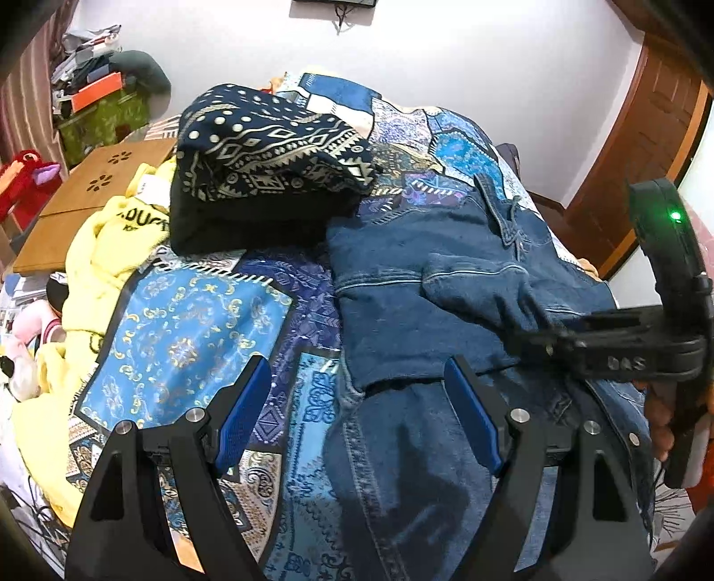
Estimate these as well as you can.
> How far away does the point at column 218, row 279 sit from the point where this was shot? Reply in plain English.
27.2 cm, roughly.
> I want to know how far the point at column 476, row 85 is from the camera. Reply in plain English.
Somewhere near 115.6 cm.
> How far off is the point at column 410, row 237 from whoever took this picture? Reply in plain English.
I'd estimate 30.8 cm.
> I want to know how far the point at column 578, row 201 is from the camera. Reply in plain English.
About 164.9 cm.
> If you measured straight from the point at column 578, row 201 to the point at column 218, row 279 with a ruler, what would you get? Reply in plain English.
Straight line: 252.5 cm.
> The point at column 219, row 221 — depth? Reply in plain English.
27.5 cm from the camera.
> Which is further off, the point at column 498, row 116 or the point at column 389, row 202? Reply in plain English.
Farther: the point at column 498, row 116
